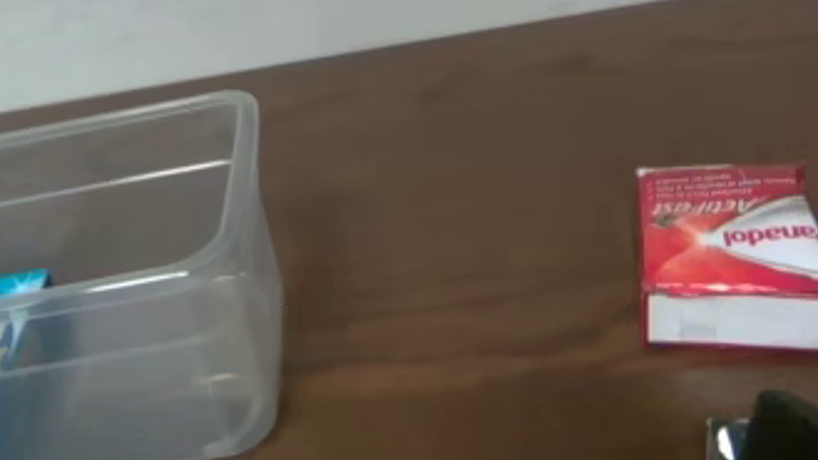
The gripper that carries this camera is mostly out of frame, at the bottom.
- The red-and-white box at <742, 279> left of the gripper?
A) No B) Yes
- A) No
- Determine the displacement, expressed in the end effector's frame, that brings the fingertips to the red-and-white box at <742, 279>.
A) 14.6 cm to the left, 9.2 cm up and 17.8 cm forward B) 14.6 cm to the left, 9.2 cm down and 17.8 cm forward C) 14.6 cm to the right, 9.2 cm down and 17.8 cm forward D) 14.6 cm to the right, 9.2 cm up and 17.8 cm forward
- C) 14.6 cm to the right, 9.2 cm down and 17.8 cm forward
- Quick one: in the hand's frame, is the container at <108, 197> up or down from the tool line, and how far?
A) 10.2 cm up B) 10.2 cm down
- B) 10.2 cm down
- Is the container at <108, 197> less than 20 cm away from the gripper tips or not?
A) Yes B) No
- B) No
